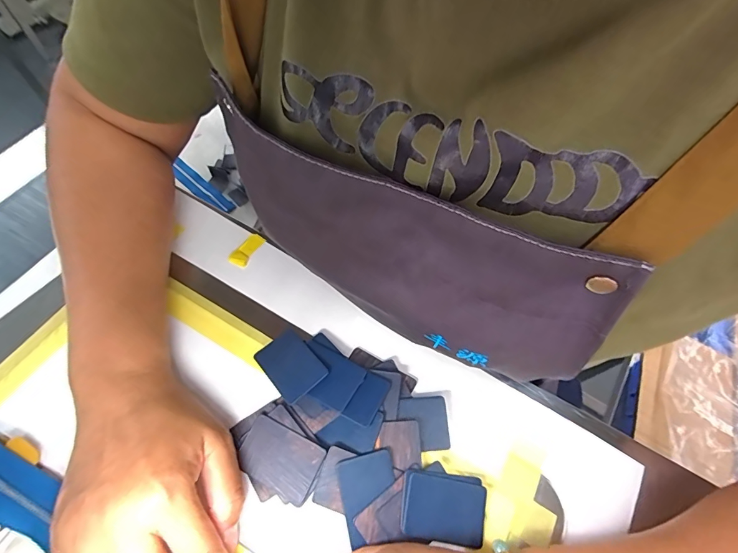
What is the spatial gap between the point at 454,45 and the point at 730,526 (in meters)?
0.27

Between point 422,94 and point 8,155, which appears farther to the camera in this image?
point 8,155

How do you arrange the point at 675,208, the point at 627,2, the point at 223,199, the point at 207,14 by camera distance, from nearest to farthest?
1. the point at 627,2
2. the point at 675,208
3. the point at 207,14
4. the point at 223,199

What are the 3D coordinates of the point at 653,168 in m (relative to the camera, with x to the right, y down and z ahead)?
(0.112, -0.043, 0.159)

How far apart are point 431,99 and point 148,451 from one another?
22.8cm

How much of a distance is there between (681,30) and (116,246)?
321 millimetres

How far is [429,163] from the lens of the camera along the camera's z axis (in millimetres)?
183

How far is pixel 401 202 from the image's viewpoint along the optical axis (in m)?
0.19

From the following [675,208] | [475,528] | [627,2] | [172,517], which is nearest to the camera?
[627,2]

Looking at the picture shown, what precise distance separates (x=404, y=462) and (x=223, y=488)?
0.11 metres

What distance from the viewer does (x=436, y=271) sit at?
211 mm

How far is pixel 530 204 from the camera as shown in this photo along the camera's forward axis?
0.603 ft

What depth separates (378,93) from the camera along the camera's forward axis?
192 mm

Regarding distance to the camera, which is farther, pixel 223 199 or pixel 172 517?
pixel 223 199

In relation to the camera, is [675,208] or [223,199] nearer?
[675,208]

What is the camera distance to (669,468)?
314mm

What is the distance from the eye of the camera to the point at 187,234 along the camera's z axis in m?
0.35

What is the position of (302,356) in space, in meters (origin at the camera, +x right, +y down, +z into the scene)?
(-0.048, 0.058, 0.293)

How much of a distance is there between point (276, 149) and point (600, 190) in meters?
0.15

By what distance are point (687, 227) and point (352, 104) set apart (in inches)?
6.13

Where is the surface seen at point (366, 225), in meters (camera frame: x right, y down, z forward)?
(-0.001, -0.026, 0.208)

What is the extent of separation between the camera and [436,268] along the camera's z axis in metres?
0.21

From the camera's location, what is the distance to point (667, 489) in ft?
0.99
